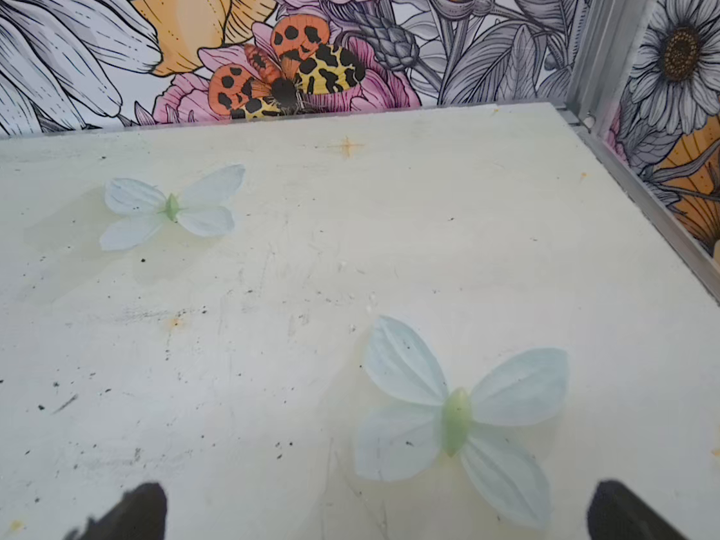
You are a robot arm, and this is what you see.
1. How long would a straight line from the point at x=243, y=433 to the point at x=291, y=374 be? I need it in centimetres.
3.3
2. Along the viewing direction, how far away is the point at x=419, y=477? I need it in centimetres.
18.9
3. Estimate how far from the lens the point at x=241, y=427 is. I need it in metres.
0.208
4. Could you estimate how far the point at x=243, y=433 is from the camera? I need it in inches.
8.1
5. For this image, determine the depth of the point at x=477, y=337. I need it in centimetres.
23.3
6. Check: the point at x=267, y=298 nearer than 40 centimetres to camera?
Yep.
